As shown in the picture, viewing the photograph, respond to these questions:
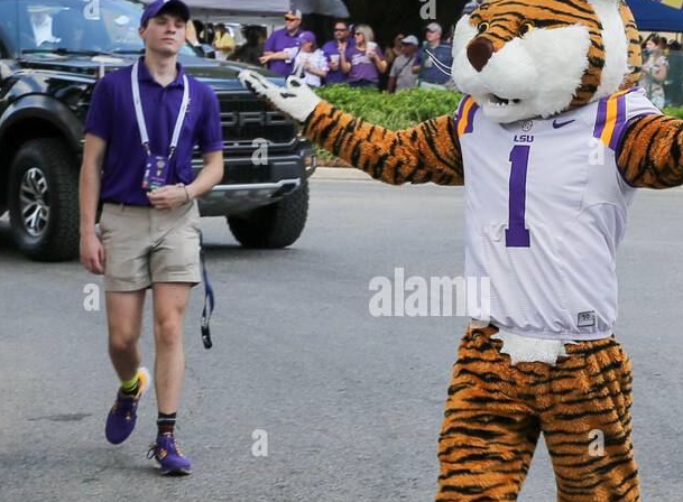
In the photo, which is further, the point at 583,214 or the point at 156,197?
the point at 156,197

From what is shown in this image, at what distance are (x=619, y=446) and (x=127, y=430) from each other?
3.90 m

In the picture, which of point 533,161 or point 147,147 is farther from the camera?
point 147,147

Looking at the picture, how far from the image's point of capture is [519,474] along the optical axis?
528cm

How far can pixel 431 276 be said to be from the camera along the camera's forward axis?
15041mm

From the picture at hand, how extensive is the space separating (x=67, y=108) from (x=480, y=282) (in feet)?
34.3

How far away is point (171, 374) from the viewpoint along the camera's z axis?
8538 millimetres

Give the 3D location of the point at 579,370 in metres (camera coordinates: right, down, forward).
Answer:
(0.60, 0.30, 5.23)

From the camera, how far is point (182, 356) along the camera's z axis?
8563mm

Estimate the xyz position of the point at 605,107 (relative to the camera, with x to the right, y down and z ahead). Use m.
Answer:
(0.68, -0.37, 5.38)

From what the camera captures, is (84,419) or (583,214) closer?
(583,214)

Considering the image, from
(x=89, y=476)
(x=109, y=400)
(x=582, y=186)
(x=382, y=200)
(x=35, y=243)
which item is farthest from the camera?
(x=382, y=200)

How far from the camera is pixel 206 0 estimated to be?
103 feet

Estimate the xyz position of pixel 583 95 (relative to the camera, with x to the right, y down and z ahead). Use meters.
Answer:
(0.62, -0.40, 5.29)

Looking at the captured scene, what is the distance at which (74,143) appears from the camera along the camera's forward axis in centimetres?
1539

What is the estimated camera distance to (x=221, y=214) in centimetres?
1557

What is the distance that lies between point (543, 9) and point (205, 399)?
5.17 meters

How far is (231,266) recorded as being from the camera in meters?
15.5

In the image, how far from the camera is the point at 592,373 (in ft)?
17.2

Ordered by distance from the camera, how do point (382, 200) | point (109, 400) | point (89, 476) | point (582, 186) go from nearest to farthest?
point (582, 186), point (89, 476), point (109, 400), point (382, 200)

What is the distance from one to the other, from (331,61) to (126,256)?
2239 centimetres

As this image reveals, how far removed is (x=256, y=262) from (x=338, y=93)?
11925mm

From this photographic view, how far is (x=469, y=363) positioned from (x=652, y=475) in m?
3.17
